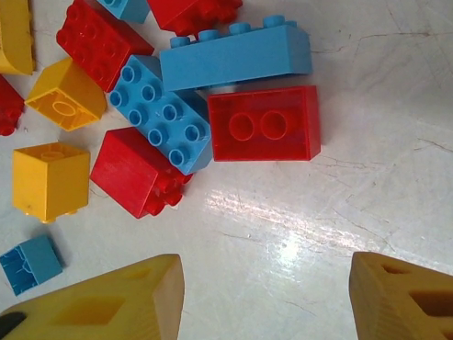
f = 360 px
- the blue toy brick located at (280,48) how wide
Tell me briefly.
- 2.4 cm, roughly.
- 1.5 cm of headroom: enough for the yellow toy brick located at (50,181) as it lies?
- Nope.
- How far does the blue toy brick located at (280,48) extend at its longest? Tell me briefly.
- 6.9 cm or so.
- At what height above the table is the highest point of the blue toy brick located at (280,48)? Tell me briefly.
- Its top is 3.2 cm up.
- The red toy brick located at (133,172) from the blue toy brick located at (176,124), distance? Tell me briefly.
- roughly 3.3 cm
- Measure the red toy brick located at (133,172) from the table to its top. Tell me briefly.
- It's 3.2 cm tall.
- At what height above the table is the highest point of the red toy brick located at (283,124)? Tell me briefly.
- It reaches 2.4 cm.
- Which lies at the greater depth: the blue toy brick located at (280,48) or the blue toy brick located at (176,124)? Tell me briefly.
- The blue toy brick located at (176,124) is the farther one.
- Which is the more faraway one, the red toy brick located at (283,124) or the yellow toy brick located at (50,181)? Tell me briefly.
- My answer is the yellow toy brick.
